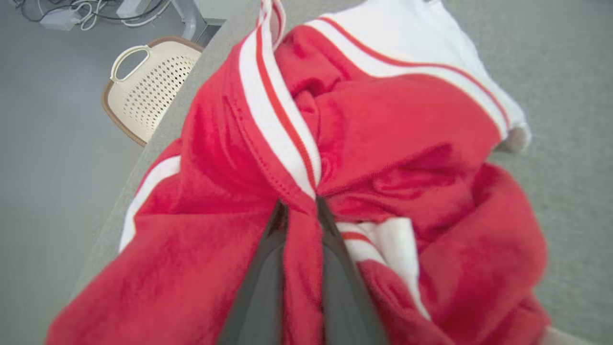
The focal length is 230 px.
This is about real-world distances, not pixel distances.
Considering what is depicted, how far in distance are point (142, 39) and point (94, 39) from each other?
248 mm

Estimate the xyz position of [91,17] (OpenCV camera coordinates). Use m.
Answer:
(-0.901, -0.700, 0.919)

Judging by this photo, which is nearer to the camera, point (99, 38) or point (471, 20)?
point (471, 20)

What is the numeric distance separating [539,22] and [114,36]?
1279mm

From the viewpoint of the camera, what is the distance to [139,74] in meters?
0.595

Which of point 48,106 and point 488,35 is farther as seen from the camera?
point 48,106

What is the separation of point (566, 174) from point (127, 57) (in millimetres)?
813

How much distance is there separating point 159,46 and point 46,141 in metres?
0.644

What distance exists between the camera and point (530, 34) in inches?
6.38

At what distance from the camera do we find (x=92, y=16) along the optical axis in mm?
915

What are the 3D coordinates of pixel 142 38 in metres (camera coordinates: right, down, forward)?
(-0.623, -0.555, 0.864)

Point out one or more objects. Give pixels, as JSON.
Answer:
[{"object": "crumpled garment", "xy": [383, 134]}]

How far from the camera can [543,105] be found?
13.4cm

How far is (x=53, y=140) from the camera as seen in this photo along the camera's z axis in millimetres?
787

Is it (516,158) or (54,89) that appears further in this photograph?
(54,89)

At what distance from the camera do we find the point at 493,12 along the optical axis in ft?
0.583

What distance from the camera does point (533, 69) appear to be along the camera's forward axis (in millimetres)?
147

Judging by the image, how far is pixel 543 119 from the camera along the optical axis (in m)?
0.130
